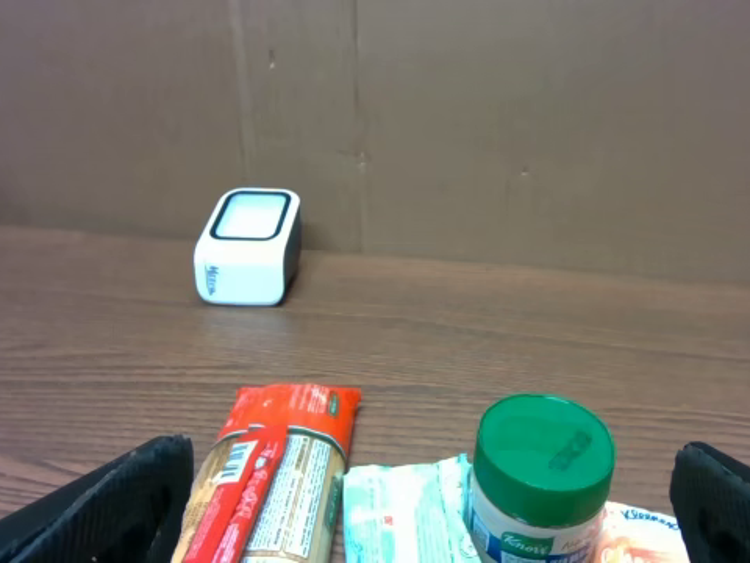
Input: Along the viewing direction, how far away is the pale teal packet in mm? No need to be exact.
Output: 277
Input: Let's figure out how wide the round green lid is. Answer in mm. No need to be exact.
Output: 61
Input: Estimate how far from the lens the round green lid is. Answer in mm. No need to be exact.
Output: 232
